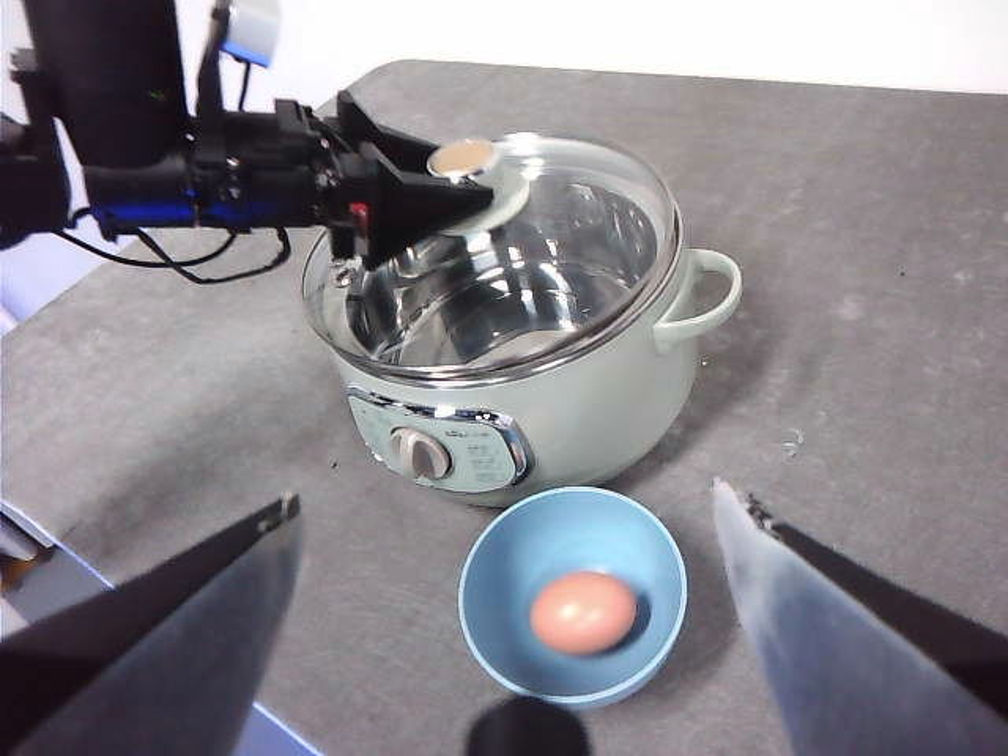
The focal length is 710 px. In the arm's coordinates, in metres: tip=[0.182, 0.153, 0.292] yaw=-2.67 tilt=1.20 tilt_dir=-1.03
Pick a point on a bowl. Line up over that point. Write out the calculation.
Bowl: pixel (561, 531)
Going straight down, the gripper lands: below the picture
Gap right in the picture ≈ -0.013 m
Gap up in the picture ≈ 0.165 m
Picture right, in the arm's axes = (cos(yaw), sin(yaw)) = (cos(-2.67), sin(-2.67)) = (-0.891, -0.454)
Picture up, in the arm's axes = (-sin(yaw), cos(yaw)) = (0.454, -0.891)
Move = gap right × picture right + gap up × picture up = -0.013 × (-0.891, -0.454) + 0.165 × (0.454, -0.891) = (0.086, -0.141) m
Goal = tip + move = (0.182, 0.153) + (0.086, -0.141) = (0.268, 0.012) m
Length of the move = √(0.086² + (-0.141)²) = 0.165 m
Lined up before moving (within 0.02 m)? 0.165 ≥ 0.02, so no
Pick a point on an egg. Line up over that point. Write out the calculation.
Egg: pixel (583, 613)
Going straight down, the gripper lands: below the picture
Gap right in the picture ≈ -0.004 m
Gap up in the picture ≈ 0.112 m
Picture right, in the arm's axes = (cos(yaw), sin(yaw)) = (cos(-2.67), sin(-2.67)) = (-0.891, -0.454)
Picture up, in the arm's axes = (-sin(yaw), cos(yaw)) = (0.454, -0.891)
Move = gap right × picture right + gap up × picture up = -0.004 × (-0.891, -0.454) + 0.112 × (0.454, -0.891) = (0.054, -0.098) m
Goal = tip + move = (0.182, 0.153) + (0.054, -0.098) = (0.236, 0.055) m
Length of the move = √(0.054² + (-0.098)²) = 0.112 m
Lined up before moving (within 0.02 m)? 0.112 ≥ 0.02, so no
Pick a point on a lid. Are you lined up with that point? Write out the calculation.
Lid: pixel (526, 284)
Going straight down, the gripper lands: below the picture
Gap right in the picture ≈ -0.026 m
Gap up in the picture ≈ 0.357 m
Picture right, in the arm's axes = (cos(yaw), sin(yaw)) = (cos(-2.67), sin(-2.67)) = (-0.891, -0.454)
Picture up, in the arm's axes = (-sin(yaw), cos(yaw)) = (0.454, -0.891)
Move = gap right × picture right + gap up × picture up = -0.026 × (-0.891, -0.454) + 0.357 × (0.454, -0.891) = (0.185, -0.306) m
Goal = tip + move = (0.182, 0.153) + (0.185, -0.306) = (0.367, -0.153) m
Length of the move = √(0.185² + (-0.306)²) = 0.358 m
Lined up (within 0.02 m)? 0.358 ≥ 0.02, so no
